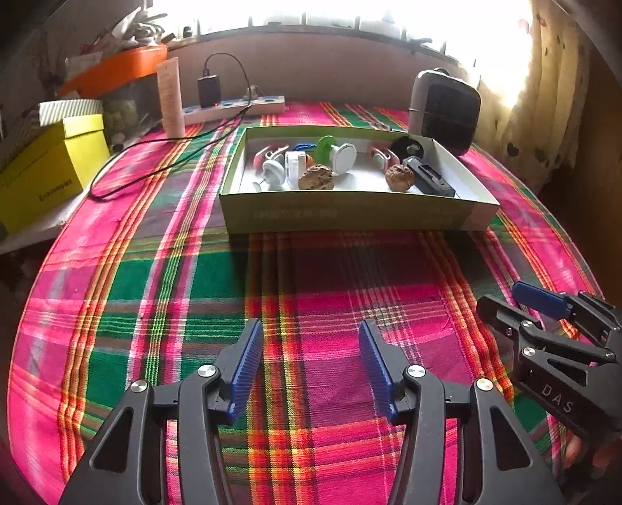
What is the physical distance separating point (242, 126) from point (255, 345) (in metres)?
0.367

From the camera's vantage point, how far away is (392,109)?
0.513 m

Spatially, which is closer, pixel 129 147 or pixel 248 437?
pixel 248 437

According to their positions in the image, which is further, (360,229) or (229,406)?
(360,229)

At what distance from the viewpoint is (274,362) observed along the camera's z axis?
0.380ft

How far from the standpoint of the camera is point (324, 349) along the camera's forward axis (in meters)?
0.122

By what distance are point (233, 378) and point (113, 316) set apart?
12.1cm

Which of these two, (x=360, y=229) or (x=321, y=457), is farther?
(x=360, y=229)

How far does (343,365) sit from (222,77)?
68.0cm

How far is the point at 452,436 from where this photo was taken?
0.285 feet

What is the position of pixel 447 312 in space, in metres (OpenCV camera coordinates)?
(0.090, 0.032, 0.138)

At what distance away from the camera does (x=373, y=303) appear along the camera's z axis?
14.2 cm

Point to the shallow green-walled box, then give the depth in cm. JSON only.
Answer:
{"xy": [350, 214], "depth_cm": 16.6}

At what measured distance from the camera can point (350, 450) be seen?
0.087 m

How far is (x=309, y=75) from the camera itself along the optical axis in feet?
1.582

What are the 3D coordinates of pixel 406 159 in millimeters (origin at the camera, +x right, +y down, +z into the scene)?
(110, -121, 243)

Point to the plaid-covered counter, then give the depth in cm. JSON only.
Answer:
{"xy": [311, 272], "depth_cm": 15.4}

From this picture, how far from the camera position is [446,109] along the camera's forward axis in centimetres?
26.0

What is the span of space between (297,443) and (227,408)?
0.051m
